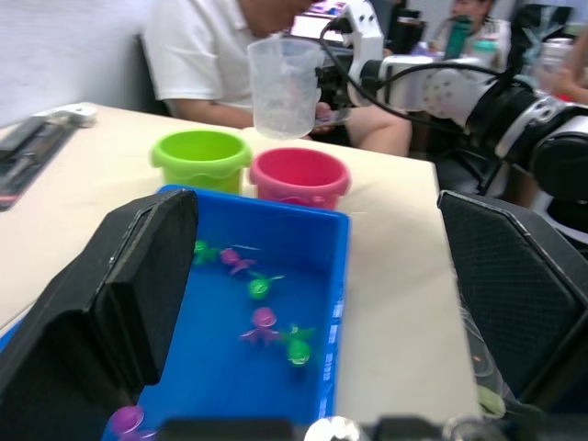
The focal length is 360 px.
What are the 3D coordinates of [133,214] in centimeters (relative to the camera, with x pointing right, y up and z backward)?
(-3.1, 0.1, -7.1)

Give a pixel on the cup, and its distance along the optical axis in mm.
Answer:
[284, 84], 392 mm

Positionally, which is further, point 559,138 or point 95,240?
point 559,138

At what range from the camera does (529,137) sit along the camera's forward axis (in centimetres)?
31.2

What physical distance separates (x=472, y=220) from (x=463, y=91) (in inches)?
12.55

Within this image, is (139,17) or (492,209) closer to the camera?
(492,209)

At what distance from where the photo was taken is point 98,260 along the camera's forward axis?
61 mm

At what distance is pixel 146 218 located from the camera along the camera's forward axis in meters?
0.070

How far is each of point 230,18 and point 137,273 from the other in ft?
2.965

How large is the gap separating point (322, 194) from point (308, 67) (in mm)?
144

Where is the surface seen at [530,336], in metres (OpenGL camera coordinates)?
(0.044, -0.021, -0.065)

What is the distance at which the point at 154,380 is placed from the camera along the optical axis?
71mm

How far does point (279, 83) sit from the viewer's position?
0.392m

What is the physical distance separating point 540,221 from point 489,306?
21 mm

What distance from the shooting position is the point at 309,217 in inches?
13.21

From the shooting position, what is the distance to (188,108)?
0.821 meters

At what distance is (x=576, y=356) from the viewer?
0.190ft
